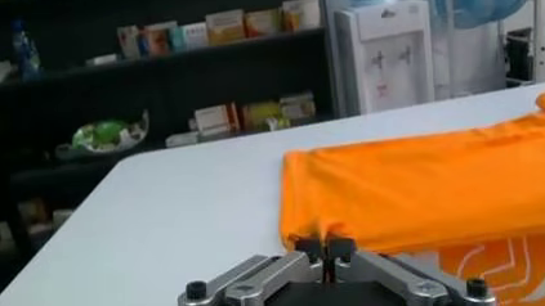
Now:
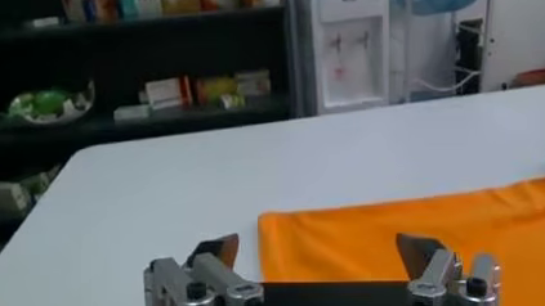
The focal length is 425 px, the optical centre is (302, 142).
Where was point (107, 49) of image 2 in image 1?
[160, 81]
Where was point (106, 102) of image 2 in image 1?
[159, 131]
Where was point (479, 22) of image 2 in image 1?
[528, 31]
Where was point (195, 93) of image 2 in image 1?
[241, 118]
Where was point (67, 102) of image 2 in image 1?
[123, 131]
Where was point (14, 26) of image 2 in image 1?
[78, 64]
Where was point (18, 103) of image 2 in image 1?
[81, 134]
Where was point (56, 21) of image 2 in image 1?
[114, 57]
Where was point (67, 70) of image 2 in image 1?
[124, 102]
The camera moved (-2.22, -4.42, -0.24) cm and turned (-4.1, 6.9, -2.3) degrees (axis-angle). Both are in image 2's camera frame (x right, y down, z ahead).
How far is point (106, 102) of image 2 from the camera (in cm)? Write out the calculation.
Match in image 1: (159, 131)
Lens distortion: small
With the camera's turn undone = (159, 131) rotated by (4.1, -6.9, 2.3) degrees = (100, 92)
Disparity in y = 92 - 102 = -10 px
Pixels from centre = 92 - 142 = -50 px
Depth = (focal length × move down - pixels from centre × move ahead) / disparity = (425 × (-4.42) - (-50) × (-0.24)) / (-10) = (-1878.5 - 12) / (-10) = -1890.5 / (-10) = 189.1 cm
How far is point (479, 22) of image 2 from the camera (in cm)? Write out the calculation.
Match in image 1: (528, 31)
Lens distortion: small
With the camera's turn undone = (528, 31) rotated by (4.1, -6.9, 2.3) degrees = (474, 13)
Disparity in y = 13 - 22 = -9 px, too small to triangulate
Estimated depth ≈ 188.1 cm
